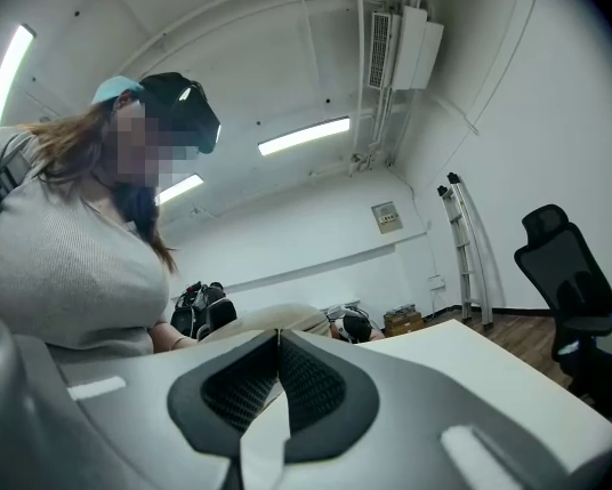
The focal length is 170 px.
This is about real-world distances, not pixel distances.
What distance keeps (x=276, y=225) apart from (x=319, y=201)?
2.897 ft

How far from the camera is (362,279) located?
2750mm

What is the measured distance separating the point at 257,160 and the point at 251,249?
156.0 cm

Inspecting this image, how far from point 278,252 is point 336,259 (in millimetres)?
999

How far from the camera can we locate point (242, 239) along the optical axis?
3118mm

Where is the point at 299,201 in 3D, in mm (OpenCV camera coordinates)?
(-108, -803, 3155)

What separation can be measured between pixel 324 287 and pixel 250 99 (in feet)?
9.44

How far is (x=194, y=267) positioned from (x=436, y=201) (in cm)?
447.4

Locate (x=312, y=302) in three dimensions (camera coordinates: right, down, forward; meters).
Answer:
(0.114, 0.931, 2.758)

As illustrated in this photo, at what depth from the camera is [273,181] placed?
10.119 ft

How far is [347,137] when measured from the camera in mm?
2578

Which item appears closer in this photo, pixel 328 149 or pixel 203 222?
pixel 328 149

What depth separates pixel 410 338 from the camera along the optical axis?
22.25 inches

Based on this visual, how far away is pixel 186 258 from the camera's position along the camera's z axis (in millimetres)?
3175

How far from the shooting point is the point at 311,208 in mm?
3097

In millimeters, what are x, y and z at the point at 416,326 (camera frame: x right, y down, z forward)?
(1645, 1167, 2246)

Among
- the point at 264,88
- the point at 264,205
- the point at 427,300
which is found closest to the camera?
the point at 264,88

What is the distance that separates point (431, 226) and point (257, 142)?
3.04m

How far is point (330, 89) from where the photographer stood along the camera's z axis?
1.84 meters

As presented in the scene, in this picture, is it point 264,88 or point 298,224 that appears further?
point 298,224

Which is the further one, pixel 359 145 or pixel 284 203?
pixel 284 203

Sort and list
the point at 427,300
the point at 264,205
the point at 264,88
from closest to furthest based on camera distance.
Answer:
the point at 264,88 < the point at 427,300 < the point at 264,205

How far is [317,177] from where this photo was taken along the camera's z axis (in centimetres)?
320.4
